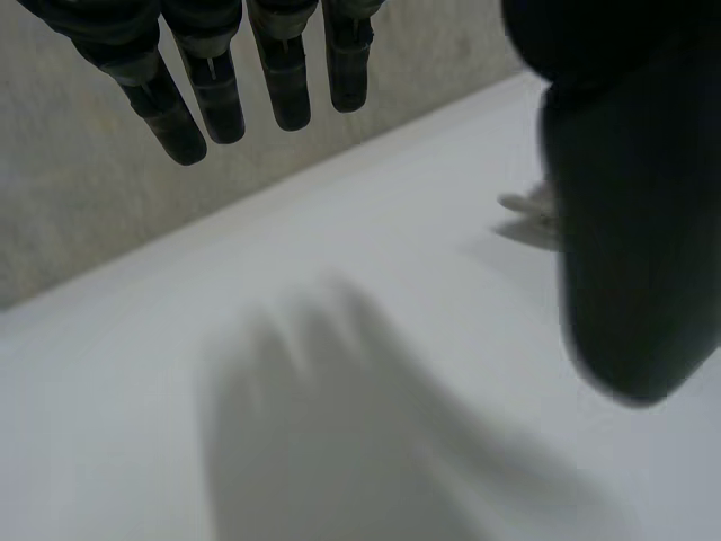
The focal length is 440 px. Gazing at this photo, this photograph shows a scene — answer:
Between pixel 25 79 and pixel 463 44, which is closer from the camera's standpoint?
pixel 25 79

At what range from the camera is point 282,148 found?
0.614 metres

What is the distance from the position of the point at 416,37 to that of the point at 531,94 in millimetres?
189

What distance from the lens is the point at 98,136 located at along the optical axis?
1.725 feet

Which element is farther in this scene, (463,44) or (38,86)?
(463,44)

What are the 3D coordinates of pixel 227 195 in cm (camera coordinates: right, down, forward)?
(-18.3, -10.7, 60.2)

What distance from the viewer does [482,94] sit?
685mm

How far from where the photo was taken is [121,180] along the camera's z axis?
0.548m

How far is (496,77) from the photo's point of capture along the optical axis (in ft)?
2.346

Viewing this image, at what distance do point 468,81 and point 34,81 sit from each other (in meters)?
0.581

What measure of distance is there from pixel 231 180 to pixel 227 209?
0.133 feet

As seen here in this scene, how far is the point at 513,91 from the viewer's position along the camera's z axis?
0.637m

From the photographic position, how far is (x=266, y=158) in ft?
2.000

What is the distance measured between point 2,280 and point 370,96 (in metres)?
0.532

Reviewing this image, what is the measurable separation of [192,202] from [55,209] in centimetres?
15.6

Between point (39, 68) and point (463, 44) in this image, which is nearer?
point (39, 68)

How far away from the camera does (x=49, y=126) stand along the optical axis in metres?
0.504

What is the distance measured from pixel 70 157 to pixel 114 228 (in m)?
0.095

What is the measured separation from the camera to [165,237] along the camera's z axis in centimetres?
57.4

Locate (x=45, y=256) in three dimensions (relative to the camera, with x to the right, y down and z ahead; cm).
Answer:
(-38.9, -2.2, 54.0)

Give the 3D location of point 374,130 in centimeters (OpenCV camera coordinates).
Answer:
(1.9, -21.5, 66.0)
